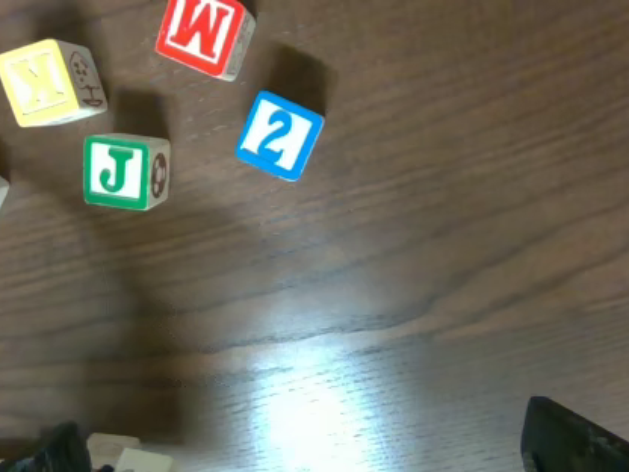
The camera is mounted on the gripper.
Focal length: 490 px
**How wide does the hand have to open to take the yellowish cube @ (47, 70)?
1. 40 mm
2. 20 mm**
1.

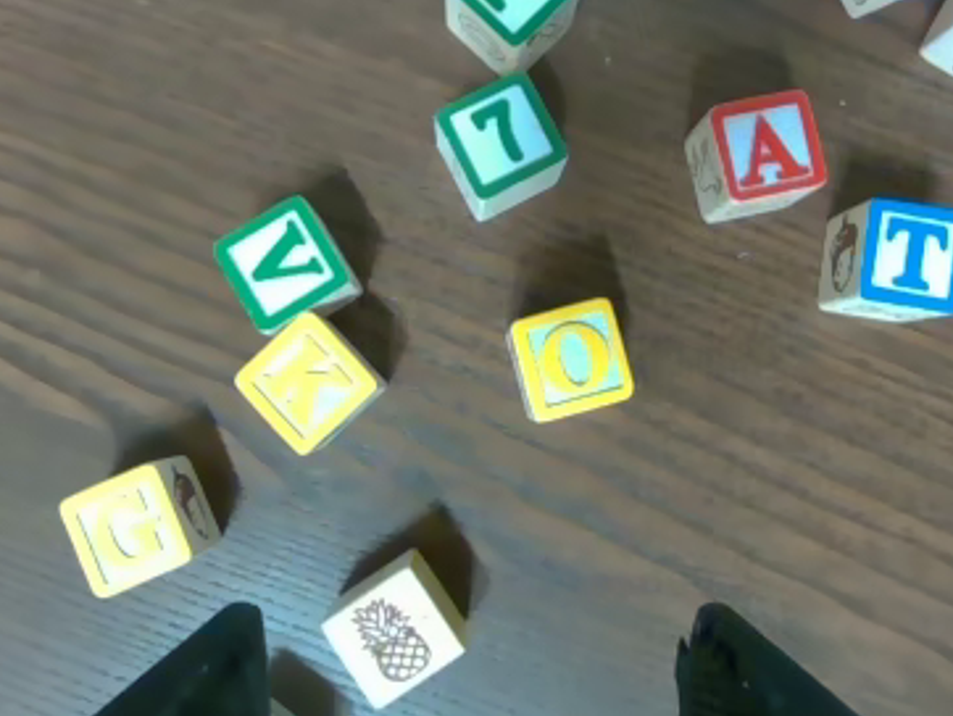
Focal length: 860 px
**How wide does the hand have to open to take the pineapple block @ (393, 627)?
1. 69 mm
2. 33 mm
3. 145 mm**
2.

